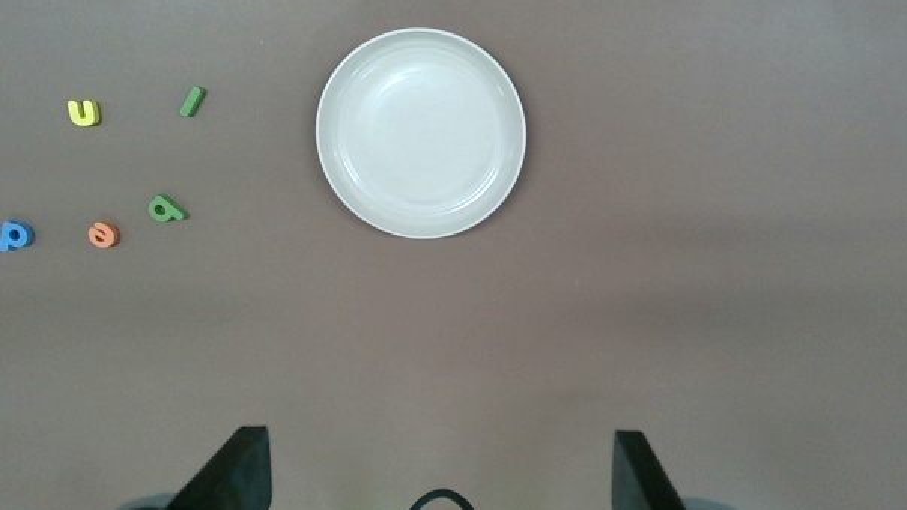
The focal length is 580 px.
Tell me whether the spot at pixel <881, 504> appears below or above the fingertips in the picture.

The spot at pixel <881, 504> appears below the fingertips in the picture.

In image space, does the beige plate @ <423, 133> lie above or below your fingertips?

The beige plate @ <423, 133> appears above the fingertips in the photo.

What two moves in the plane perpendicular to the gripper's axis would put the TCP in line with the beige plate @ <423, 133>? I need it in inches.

It's 1.8 inches to the left and 4.2 inches up in the gripper's frame.

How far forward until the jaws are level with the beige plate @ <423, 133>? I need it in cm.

Around 42.4 centimeters to go.

